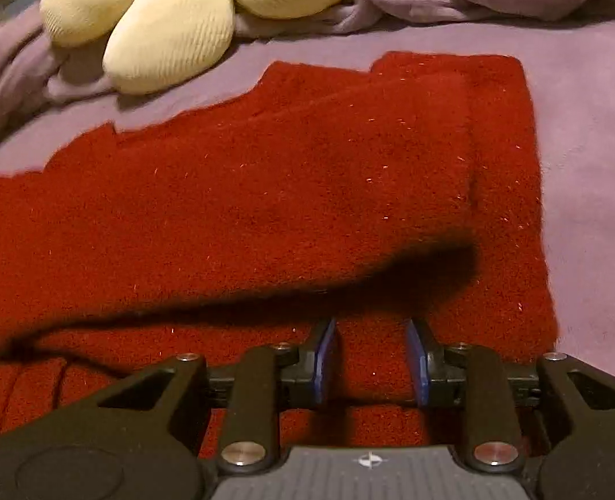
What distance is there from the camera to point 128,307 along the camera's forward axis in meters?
0.168

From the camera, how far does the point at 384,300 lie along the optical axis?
0.149 m

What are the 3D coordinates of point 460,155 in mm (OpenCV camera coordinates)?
(54, -34, 141)

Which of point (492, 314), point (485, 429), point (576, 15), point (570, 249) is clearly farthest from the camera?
point (576, 15)

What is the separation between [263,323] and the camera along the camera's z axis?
16.1cm

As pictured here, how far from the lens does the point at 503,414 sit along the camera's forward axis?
6.4 cm

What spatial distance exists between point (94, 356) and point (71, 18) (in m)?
0.492

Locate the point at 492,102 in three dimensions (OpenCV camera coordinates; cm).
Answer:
(8.9, -7.2, 18.4)

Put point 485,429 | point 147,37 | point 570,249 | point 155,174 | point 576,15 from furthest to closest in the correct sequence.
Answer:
1. point 147,37
2. point 576,15
3. point 155,174
4. point 570,249
5. point 485,429

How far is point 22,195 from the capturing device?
0.307 meters

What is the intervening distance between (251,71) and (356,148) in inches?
10.28

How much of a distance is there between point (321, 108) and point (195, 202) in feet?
0.259

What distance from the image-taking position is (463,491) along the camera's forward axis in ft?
0.158

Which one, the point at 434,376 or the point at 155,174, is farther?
the point at 155,174

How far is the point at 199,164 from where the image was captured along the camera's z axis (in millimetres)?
221

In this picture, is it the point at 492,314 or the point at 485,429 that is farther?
the point at 492,314

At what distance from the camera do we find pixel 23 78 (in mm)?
519

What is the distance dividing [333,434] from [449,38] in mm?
333

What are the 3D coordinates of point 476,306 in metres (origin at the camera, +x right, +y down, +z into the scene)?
(0.054, 0.019, 0.129)

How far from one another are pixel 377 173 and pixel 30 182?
328 mm

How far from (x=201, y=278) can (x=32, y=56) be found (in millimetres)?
606

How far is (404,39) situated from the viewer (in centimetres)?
34.8

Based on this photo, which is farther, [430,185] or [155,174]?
[155,174]
